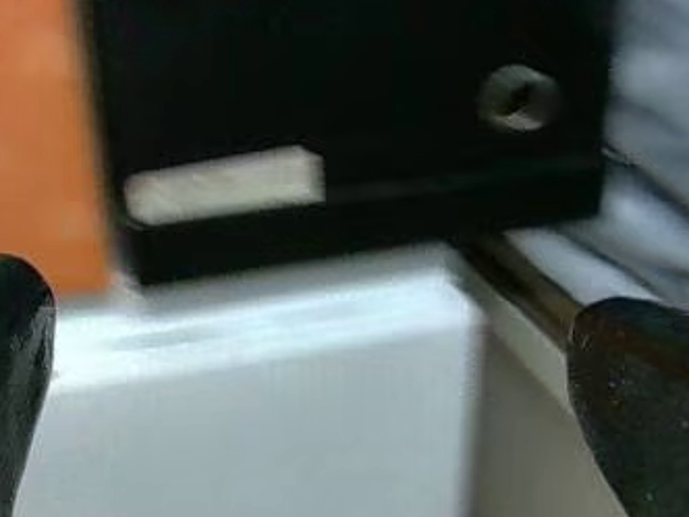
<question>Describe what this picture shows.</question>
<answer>A blurry close-up shows a black boxy object with a pale strip and a round metallic-looking fitting, above a white surface with an orange area at the left and dark gripper fingers at both sides.</answer>
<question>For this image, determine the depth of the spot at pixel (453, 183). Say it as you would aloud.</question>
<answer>Thirty-four centimetres.</answer>
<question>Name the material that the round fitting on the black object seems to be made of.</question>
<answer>Seemingly metal</answer>
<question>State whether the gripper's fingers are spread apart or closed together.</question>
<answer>The gripper's fingers are spread apart.</answer>
